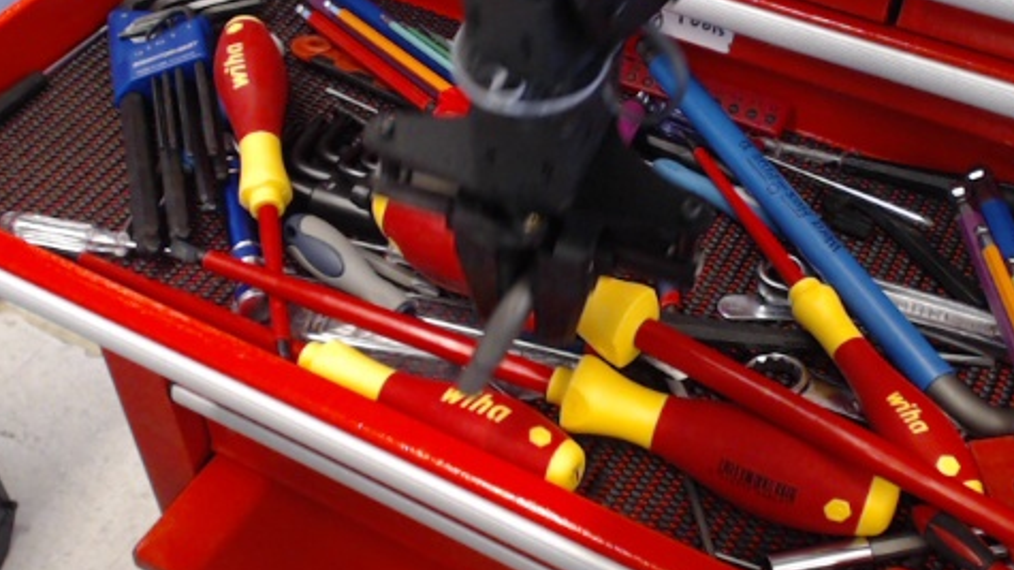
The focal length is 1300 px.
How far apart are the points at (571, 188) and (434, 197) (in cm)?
5.3
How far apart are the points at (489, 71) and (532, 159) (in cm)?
2.9
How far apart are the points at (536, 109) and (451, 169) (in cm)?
5.6
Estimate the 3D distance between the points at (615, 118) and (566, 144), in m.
0.04
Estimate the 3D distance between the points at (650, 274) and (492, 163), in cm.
5.8
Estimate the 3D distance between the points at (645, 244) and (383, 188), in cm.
8.1
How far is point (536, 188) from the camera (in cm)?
35.1
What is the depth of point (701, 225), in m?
0.35
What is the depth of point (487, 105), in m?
0.32
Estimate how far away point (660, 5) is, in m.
0.32
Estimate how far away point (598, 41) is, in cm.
30.8
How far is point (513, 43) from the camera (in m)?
0.31
